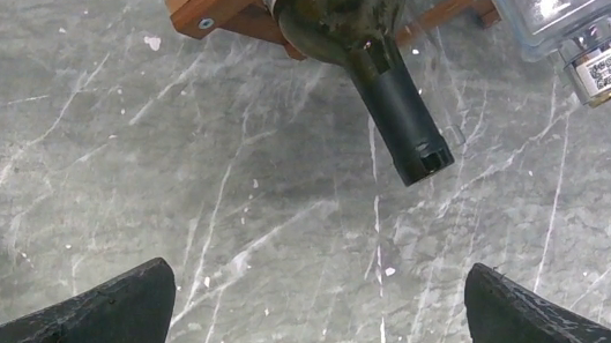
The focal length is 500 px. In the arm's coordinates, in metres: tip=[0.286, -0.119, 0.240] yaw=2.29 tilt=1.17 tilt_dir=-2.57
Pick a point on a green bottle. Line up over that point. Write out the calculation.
Green bottle: pixel (334, 4)
Going straight down, the gripper lands at: (222, 310)
Gap right in the picture ≈ 0.024 m
Gap up in the picture ≈ 0.143 m
Picture right, in the arm's axes = (cos(yaw), sin(yaw)) = (cos(2.29), sin(2.29)) = (-0.659, 0.752)
Picture up, in the arm's axes = (-sin(yaw), cos(yaw)) = (-0.752, -0.659)
Move = gap right · picture right + gap up · picture up = 0.024 · (-0.659, 0.752) + 0.143 · (-0.752, -0.659) = (-0.123, -0.076) m
Goal = tip + move = (0.286, -0.119) + (-0.123, -0.076) = (0.163, -0.195) m
Length of the move = √((-0.123)² + (-0.076)²) = 0.145 m
Already lined up (within 0.02 m)? 0.145 ≥ 0.02, so no
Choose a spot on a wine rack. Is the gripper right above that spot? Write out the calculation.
Wine rack: pixel (218, 4)
Going straight down, the gripper lands at: (222, 310)
Gap right in the picture ≈ -0.031 m
Gap up in the picture ≈ 0.128 m
Picture right, in the arm's axes = (cos(yaw), sin(yaw)) = (cos(2.29), sin(2.29)) = (-0.659, 0.752)
Picture up, in the arm's axes = (-sin(yaw), cos(yaw)) = (-0.752, -0.659)
Move = gap right · picture right + gap up · picture up = -0.031 · (-0.659, 0.752) + 0.128 · (-0.752, -0.659) = (-0.076, -0.108) m
Goal = tip + move = (0.286, -0.119) + (-0.076, -0.108) = (0.210, -0.227) m
Length of the move = √((-0.076)² + (-0.108)²) = 0.132 m
Lined up (within 0.02 m)? 0.132 ≥ 0.02, so no
